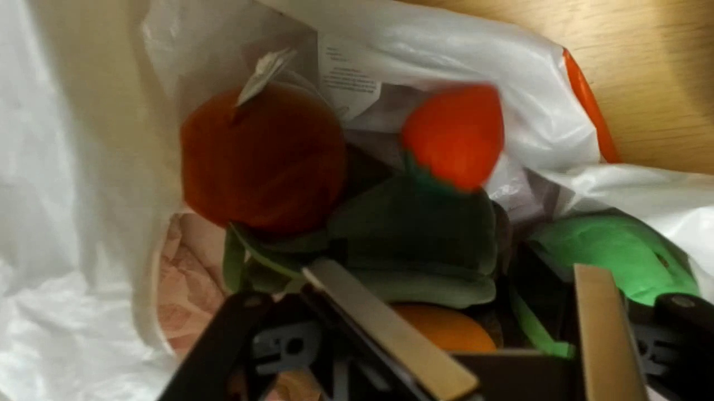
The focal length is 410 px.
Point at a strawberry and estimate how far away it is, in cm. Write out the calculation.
Position in the image: (457, 133)
Edges: (433, 176), (481, 84)
Span in the image = √((481 − 433)² + (176 − 84)²) = 104 px
Real span ≈ 4.1 cm
Distance = focal length × real span ÷ span in the image = 410 × 4.1 ÷ 104 = 16.2 cm
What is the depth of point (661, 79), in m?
0.19
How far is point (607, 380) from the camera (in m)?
0.07
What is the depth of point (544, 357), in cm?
9.4
